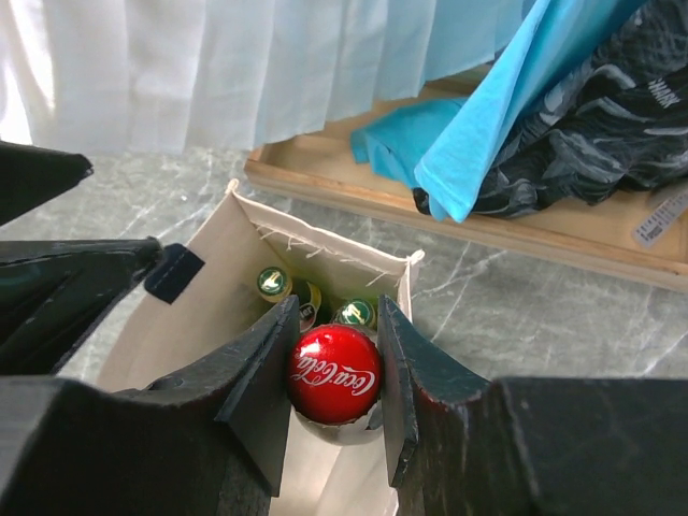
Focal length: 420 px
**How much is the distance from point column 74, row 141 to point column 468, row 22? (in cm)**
38.7

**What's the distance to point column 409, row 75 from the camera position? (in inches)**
18.2

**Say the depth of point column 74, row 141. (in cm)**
32.3

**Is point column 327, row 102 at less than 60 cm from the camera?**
yes

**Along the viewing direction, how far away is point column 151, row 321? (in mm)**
284

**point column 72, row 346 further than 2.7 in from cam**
yes

